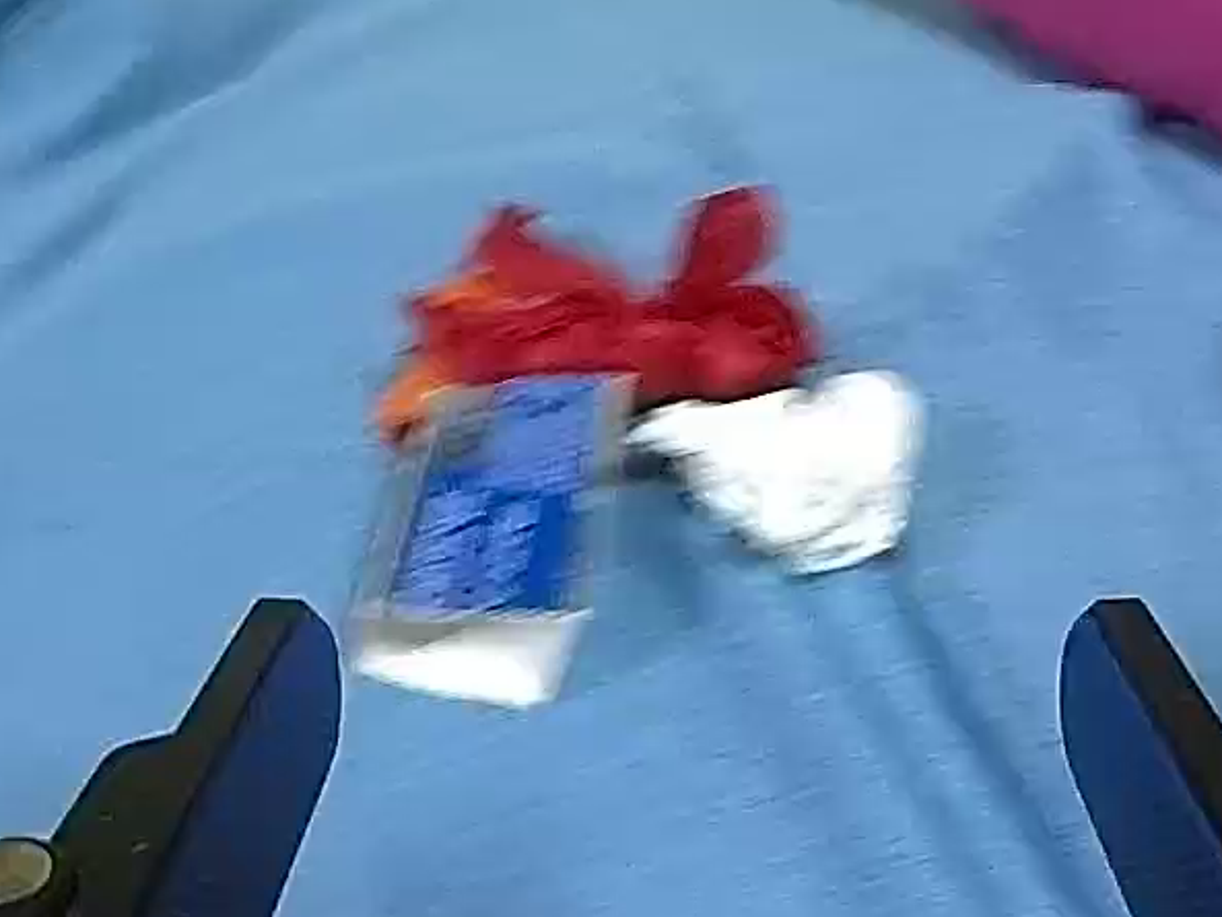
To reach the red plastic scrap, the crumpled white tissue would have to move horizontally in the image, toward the left.
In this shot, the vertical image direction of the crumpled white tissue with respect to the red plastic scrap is down.
